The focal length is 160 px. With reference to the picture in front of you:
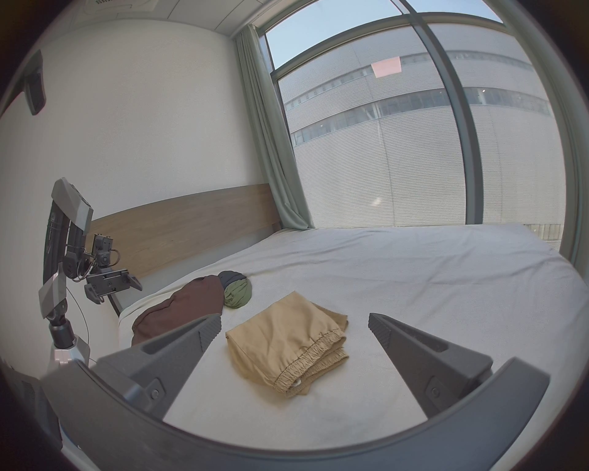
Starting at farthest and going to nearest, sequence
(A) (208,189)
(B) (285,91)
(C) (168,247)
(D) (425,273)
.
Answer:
(B) (285,91) > (A) (208,189) > (C) (168,247) > (D) (425,273)

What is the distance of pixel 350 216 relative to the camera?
1297 millimetres

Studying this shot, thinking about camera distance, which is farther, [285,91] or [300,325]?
[285,91]

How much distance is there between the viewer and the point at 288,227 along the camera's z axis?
4.897 ft

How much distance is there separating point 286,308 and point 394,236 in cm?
75.2

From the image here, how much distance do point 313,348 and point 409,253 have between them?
1.956 feet

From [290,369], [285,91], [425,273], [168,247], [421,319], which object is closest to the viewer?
[290,369]

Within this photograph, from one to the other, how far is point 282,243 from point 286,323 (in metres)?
0.80

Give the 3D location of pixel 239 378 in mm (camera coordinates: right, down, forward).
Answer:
(-114, 301, 257)

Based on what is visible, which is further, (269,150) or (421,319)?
(269,150)

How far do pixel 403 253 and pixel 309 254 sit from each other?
45.6 centimetres

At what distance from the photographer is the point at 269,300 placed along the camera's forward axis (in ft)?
1.72

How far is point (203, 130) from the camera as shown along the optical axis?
1005mm

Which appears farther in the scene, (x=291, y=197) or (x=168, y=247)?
(x=291, y=197)

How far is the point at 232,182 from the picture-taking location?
4.038ft

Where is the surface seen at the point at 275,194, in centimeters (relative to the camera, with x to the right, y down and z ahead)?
(-16.1, -37.0, 139.1)

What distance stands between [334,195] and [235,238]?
2.922 ft

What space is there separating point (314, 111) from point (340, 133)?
0.32 meters

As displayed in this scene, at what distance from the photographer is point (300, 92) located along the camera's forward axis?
1158 mm

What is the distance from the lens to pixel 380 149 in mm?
999

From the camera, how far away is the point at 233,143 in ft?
4.01

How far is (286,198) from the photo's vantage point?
137.7cm

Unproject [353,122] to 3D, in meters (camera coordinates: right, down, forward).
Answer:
(0.472, -0.888, 1.039)
